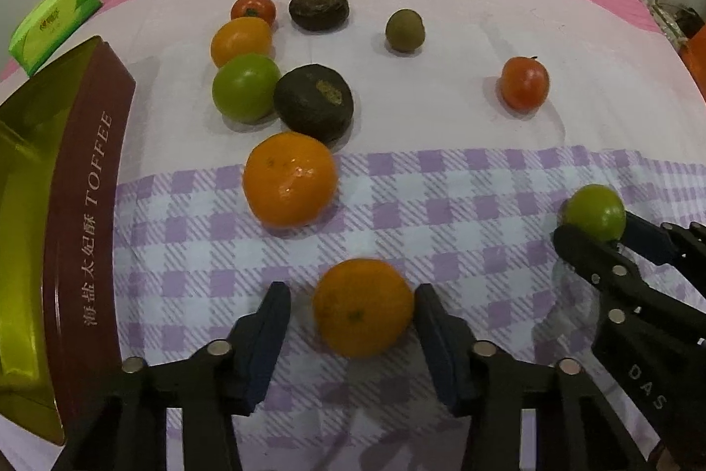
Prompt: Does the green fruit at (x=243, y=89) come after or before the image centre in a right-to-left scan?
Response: After.

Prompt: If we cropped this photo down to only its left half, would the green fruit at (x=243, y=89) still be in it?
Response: Yes.

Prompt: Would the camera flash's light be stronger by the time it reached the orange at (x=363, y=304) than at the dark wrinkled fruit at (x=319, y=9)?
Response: Yes.

